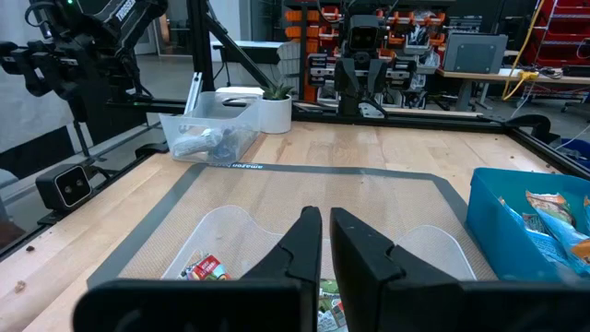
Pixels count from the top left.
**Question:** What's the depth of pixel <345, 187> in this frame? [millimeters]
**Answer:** 467

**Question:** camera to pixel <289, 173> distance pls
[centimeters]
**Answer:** 50.1

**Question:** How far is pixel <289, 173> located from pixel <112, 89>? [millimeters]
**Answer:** 588

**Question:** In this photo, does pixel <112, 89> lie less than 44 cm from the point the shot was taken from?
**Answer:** No.

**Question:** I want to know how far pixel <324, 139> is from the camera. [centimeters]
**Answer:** 64.4

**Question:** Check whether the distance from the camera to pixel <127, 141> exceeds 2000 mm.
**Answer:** Yes.

